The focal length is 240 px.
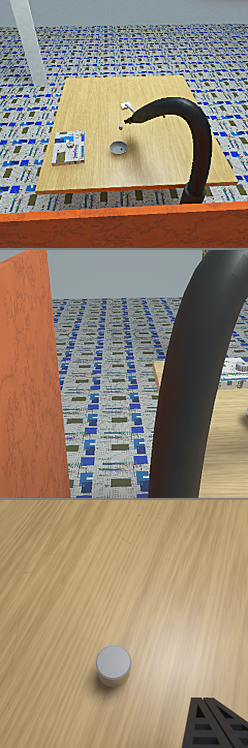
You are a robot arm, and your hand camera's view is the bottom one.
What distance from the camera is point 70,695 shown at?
172mm

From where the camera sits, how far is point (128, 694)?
0.566 feet

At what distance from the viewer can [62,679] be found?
0.177m

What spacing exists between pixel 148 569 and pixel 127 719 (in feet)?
0.429

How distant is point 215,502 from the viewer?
26.5cm

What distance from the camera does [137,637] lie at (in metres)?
0.192

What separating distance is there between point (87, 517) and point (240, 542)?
157 mm

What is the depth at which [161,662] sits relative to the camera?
0.601ft

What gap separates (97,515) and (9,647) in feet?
0.520

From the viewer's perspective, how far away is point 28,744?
0.158m

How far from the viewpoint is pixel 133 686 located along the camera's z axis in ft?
0.574

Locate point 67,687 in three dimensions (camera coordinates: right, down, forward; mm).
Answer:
(-40, 46, 174)

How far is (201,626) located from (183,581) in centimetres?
4.6

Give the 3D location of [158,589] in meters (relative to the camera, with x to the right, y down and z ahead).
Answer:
(0.031, -0.030, 0.213)

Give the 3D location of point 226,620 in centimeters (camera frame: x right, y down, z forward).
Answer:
(8.6, -0.3, 20.0)

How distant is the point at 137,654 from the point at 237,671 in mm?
77

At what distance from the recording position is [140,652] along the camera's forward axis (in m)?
0.187
